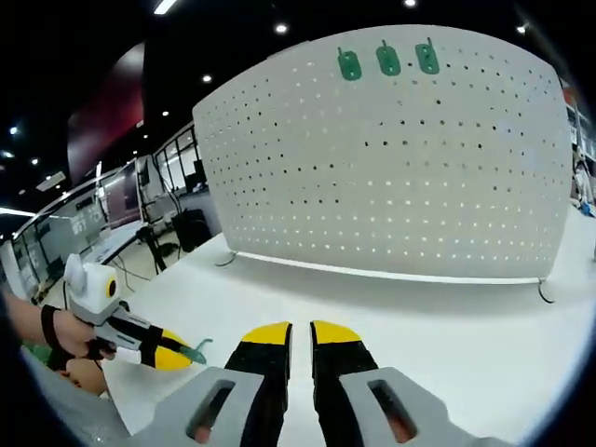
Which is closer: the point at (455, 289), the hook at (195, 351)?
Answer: hook at (195, 351)
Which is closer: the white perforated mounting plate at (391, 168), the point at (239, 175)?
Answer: white perforated mounting plate at (391, 168)
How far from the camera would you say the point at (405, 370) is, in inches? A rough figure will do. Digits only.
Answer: 6
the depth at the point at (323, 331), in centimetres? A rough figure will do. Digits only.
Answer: 9
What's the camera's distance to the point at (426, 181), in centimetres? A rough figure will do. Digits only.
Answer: 20
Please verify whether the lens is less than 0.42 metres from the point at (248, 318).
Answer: yes
